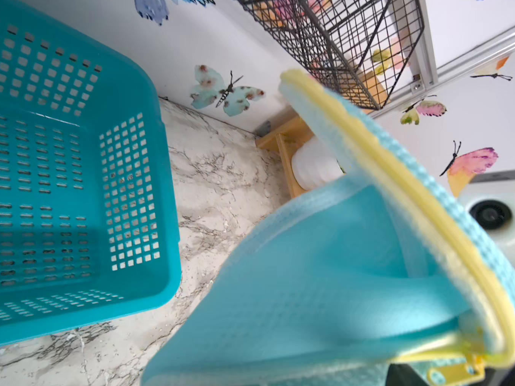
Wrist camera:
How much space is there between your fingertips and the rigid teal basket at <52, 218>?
approx 0.335 metres
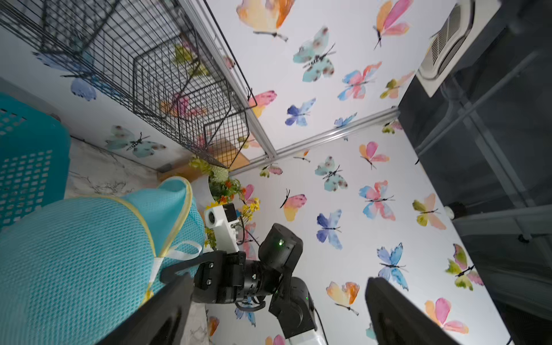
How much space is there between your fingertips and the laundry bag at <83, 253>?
approx 0.199 metres
